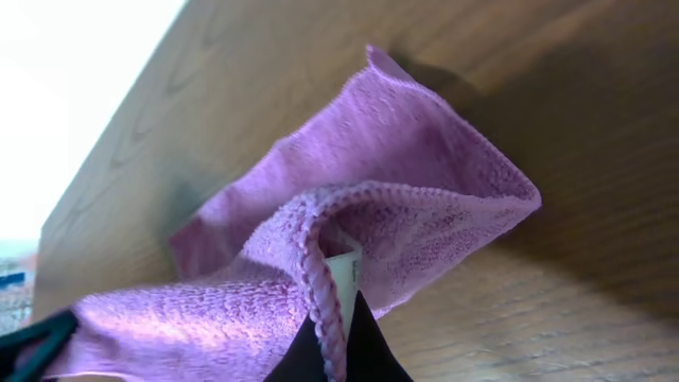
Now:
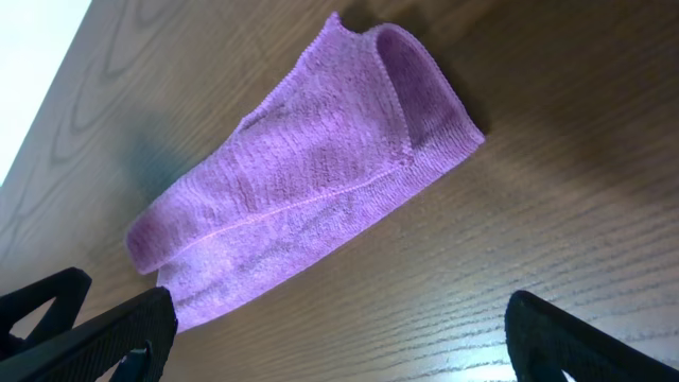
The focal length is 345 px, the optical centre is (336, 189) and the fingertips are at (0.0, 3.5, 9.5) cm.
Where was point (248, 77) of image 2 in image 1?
[292, 99]
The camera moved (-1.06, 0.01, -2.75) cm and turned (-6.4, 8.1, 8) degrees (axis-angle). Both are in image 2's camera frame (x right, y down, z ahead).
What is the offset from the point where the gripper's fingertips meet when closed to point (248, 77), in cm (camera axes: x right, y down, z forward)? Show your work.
In image 1: (292, 99)
Lens distortion: small
Without the rotation = (292, 99) rotated by (6.4, -8.1, -8) degrees = (223, 64)
Shift in x = 223 − 248 = -25 px
Pixels from centre = 223 − 336 = -113 px
Depth = (focal length × move right − pixels from centre × move ahead) ÷ shift = (345 × (-1.06) − (-113) × (-2.75)) ÷ (-25) = (-365.7 − 310.75) ÷ (-25) = -676.45 ÷ (-25) = 27.1 cm
Right of the camera = (x − centre x) × depth ÷ focal length = (248 − 336) × 27.1 ÷ 345 = -6.9 cm
Down from the camera = (y − centre y) × depth ÷ focal length = (77 − 189) × 27.1 ÷ 345 = -8.8 cm
Offset = (right, down, depth) − fingertips = (-6.9, -8.8, 27.1) − (0.0, 3.5, 9.5) = (-6.9, -12.3, 17.6) cm
Would closing now pinch that exact spot? no
